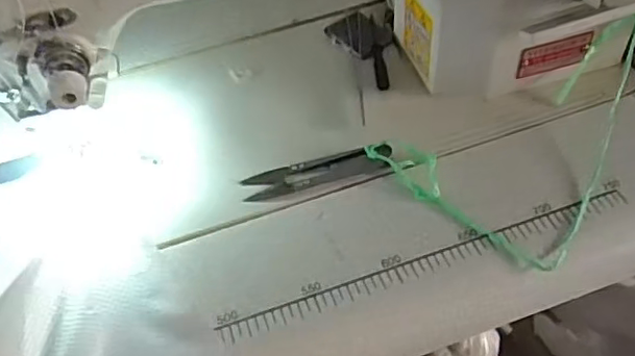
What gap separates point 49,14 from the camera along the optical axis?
0.302 meters

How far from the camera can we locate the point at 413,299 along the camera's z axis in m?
0.354

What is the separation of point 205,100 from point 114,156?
7.8 centimetres

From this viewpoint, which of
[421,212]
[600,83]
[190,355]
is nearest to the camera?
[190,355]

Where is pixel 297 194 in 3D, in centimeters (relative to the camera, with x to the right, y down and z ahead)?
(-1.3, 1.0, 39.8)

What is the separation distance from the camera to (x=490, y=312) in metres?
0.359

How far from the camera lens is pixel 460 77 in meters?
0.430

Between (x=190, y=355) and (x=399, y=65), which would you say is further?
(x=399, y=65)

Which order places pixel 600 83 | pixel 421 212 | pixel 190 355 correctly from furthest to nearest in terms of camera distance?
pixel 600 83
pixel 421 212
pixel 190 355

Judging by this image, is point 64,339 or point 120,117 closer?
point 64,339

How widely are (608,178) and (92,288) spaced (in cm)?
31.4

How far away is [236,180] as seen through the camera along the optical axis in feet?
1.344

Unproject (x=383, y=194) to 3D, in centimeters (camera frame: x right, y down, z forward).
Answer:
(4.1, 1.0, 39.4)

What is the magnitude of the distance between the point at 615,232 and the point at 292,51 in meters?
0.261

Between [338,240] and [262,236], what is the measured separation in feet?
0.152

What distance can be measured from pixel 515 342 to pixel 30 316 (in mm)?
707

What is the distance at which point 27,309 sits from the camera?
1.142 ft

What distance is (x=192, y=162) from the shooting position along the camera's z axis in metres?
0.425

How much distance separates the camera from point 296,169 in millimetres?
411

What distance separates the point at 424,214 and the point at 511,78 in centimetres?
12.4

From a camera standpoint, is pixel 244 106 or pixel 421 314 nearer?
pixel 421 314

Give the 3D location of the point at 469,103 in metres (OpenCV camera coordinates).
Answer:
(0.106, -0.052, 0.437)

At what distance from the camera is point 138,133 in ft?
1.453
